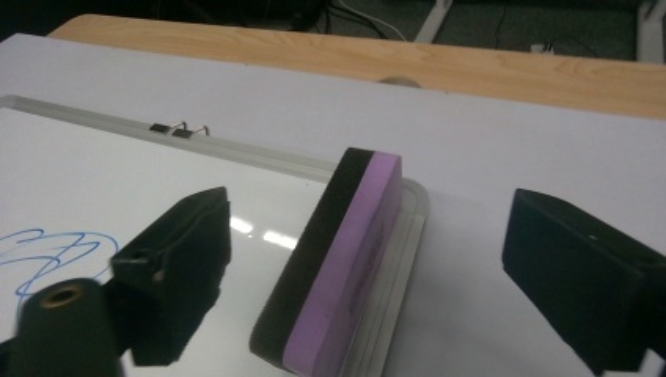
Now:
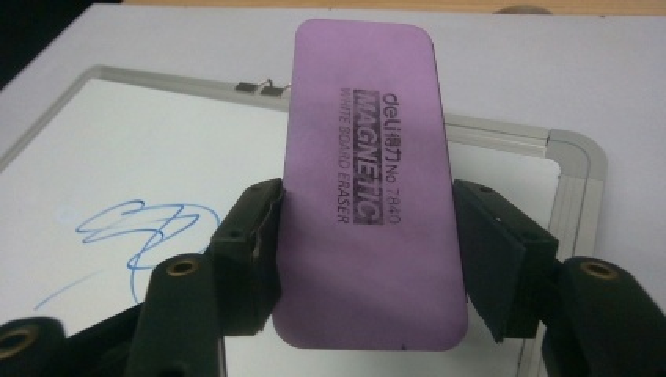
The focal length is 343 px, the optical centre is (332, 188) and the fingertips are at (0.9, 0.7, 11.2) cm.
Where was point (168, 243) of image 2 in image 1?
[64, 270]
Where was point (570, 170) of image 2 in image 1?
[404, 208]
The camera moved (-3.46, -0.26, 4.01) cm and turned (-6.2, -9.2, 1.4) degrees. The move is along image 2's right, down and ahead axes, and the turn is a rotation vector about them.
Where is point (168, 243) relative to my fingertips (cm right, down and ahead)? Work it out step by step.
Same point in image 1: (64, 270)
Lens distortion: small, but the point shifts too little to triangulate reliably
Depth: about 21.0 cm
Right of the camera = (x - centre x) * depth / focal length = (168 - 332) * 21.0 / 343 = -10.0 cm
Down from the camera = (y - centre y) * depth / focal length = (243 - 188) * 21.0 / 343 = 3.4 cm
Offset = (right, down, depth) - fingertips = (-10.0, 3.4, 21.0) - (0.9, 0.7, 11.2) = (-10.9, 2.7, 9.8) cm
Between the fingers? no
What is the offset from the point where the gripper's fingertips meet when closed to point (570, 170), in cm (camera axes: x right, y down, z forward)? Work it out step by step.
Same point in image 1: (404, 208)
Lens distortion: small
Corrected for the turn = (404, 208) rotated by (6.2, 9.2, -1.4) degrees = (464, 168)
Disparity in x = 464 - 570 = -106 px
Pixels from centre = 464 - 332 = 132 px
Depth = (focal length * move right - pixels from centre * move ahead) / disparity = (343 * (-3.46) - 132 * 4.01) / (-106) = (-1186.78 - 529.32) / (-106) = -1716.1 / (-106) = 16.2 cm
Right of the camera: about 11.4 cm
Down from the camera: about -0.8 cm
Offset = (right, down, depth) - fingertips = (11.4, -0.8, 16.2) - (0.9, 0.7, 11.2) = (10.5, -1.5, 5.0) cm
Between the fingers? no
